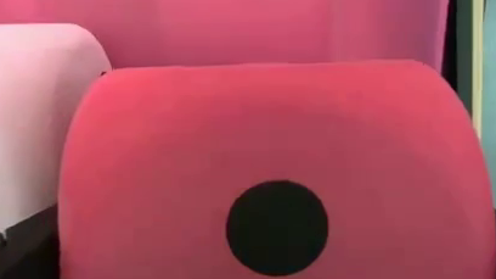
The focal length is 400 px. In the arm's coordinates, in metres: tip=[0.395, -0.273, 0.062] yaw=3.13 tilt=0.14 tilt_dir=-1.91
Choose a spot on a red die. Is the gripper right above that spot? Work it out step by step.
Red die: pixel (280, 207)
Going straight down, the gripper lands at: (265, 199)
Offset right in the picture: about -0.003 m
Offset up in the picture: about 0.015 m (measured parallel to the ground, though from here the point appears below the landing spot)
Picture right, in the arm's axes = (cos(yaw), sin(yaw)) = (cos(3.13), sin(3.13)) = (-1.000, 0.012)
Picture up, in the arm's axes = (-sin(yaw), cos(yaw)) = (-0.012, -1.000)
Move = offset right * picture right + offset up * picture up = -0.003 * (-1.000, 0.012) + 0.015 * (-0.012, -1.000) = (0.003, -0.015) m
Target = tip + move = (0.395, -0.273) + (0.003, -0.015) = (0.398, -0.288) m
Length of the move = sqrt(0.003^2 + (-0.015)^2) = 0.015 m
Lined up (within 0.02 m)? 0.015 < 0.02, so yes
